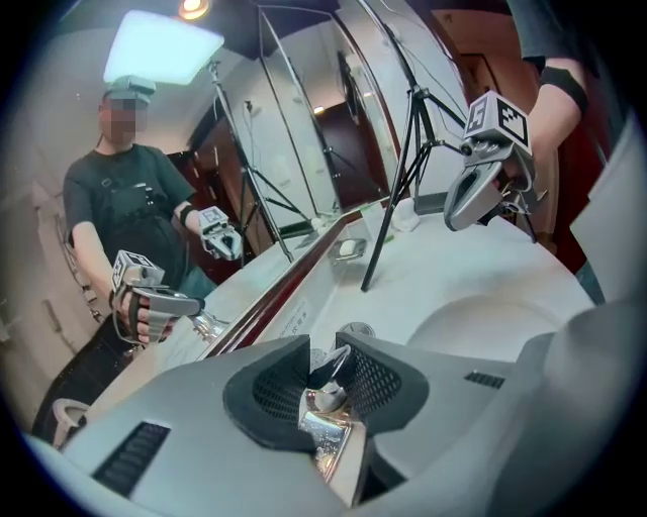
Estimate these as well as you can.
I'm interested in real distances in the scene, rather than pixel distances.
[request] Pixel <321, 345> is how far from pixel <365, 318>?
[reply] 9.5 cm
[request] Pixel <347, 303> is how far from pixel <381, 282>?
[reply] 9.9 cm
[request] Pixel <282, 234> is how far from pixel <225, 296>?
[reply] 54.7 cm
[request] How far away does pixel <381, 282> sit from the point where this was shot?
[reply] 34.6 cm
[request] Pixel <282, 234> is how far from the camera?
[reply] 97.7 cm
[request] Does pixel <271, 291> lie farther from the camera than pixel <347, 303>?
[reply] nope
